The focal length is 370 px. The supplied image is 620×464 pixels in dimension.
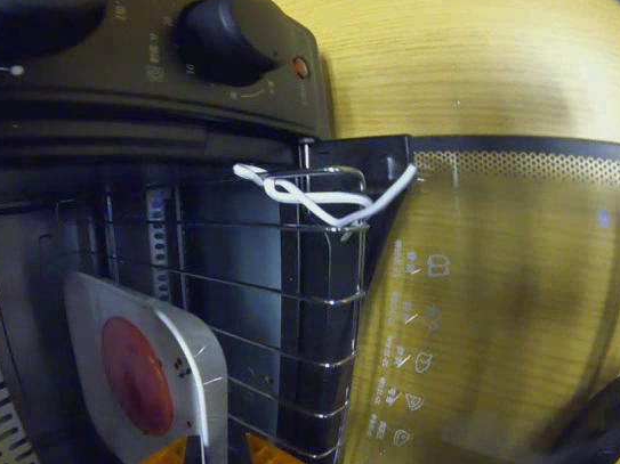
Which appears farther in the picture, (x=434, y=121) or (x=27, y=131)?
(x=434, y=121)

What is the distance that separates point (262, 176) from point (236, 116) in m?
0.025

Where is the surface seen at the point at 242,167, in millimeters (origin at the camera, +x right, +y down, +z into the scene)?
(-22, -26, 126)

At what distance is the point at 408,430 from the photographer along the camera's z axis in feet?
0.493

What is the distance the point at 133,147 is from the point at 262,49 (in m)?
0.053

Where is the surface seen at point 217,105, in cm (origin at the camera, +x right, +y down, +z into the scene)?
(-2.6, -4.6, 10.6)

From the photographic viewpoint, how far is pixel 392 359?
0.155m

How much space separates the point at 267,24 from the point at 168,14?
0.108 ft

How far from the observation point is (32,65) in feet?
0.190

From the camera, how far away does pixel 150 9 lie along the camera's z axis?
82 millimetres

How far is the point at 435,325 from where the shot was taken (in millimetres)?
147

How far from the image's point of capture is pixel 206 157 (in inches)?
4.53

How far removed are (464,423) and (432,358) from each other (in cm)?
4.2

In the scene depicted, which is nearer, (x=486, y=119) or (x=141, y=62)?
(x=141, y=62)

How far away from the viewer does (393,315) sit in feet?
0.509

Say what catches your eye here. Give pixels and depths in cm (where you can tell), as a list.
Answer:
- wooden table (478, 11)
- black toaster oven (90, 80): 7.1 cm
- white cord (324, 200)
- wire rack (273, 296)
- white square plate (195, 348)

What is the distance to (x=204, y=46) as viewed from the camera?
0.094 metres

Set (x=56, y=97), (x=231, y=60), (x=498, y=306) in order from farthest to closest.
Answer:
(x=498, y=306) → (x=231, y=60) → (x=56, y=97)
